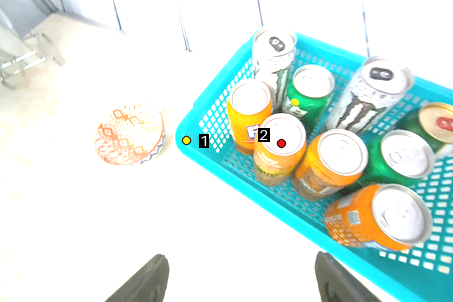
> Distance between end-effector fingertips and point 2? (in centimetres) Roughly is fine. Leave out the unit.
14
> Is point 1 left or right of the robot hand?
left
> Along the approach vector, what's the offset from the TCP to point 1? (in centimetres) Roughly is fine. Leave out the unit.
16
